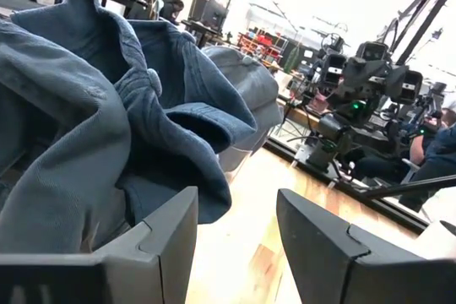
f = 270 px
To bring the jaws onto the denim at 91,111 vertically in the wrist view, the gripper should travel 1.2 inches up.
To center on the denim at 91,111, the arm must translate left.
